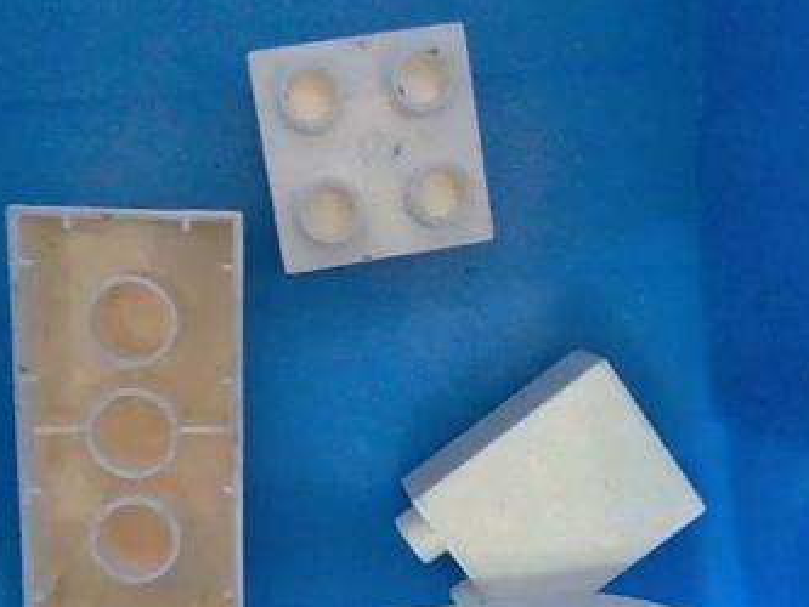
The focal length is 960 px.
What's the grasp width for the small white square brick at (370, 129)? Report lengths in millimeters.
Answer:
approx. 31mm
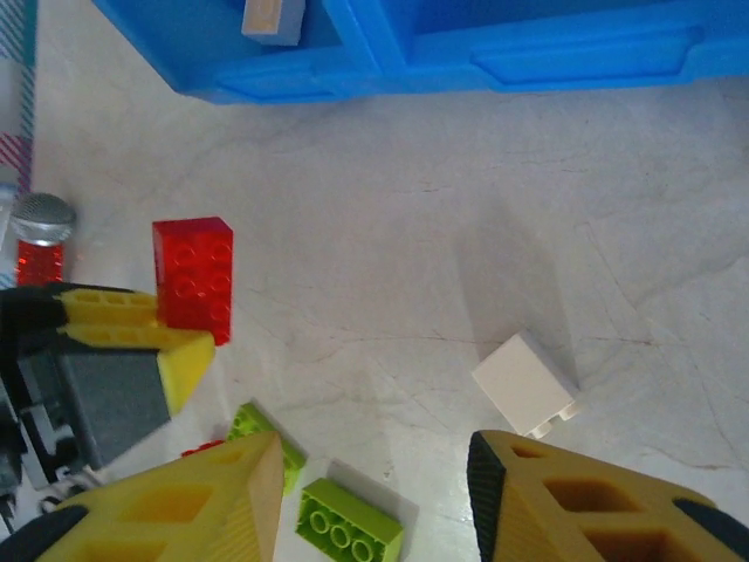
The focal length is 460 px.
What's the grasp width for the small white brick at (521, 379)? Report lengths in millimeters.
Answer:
approx. 33mm
